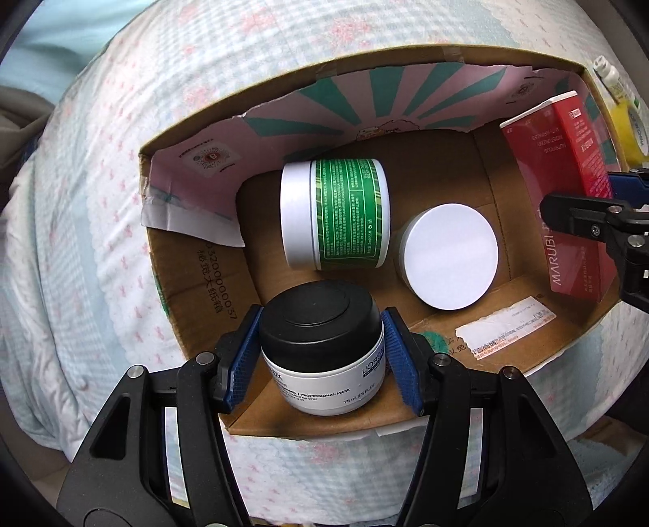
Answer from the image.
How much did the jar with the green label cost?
The photo doesn't show what it cost, so I can't tell.

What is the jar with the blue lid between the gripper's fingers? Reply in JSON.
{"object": "jar", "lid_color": "black", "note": "the lid is black, not blue"}

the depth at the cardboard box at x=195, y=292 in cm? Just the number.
12.8

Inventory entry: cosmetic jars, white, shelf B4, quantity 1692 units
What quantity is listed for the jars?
1692 units

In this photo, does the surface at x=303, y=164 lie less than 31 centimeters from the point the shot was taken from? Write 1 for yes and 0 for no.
1

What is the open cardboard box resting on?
A patterned, quilted fabric

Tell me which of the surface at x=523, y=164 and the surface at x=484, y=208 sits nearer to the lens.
surface at x=523, y=164

